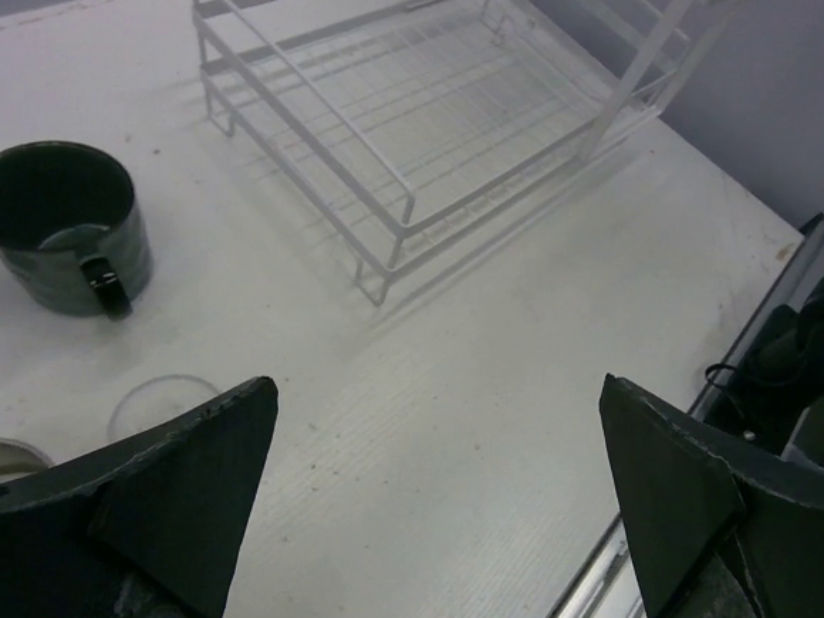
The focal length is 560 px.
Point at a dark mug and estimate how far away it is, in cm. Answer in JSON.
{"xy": [93, 255], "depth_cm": 33.6}
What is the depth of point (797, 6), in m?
0.60
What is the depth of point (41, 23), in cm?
51.1
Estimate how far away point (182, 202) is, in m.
0.46
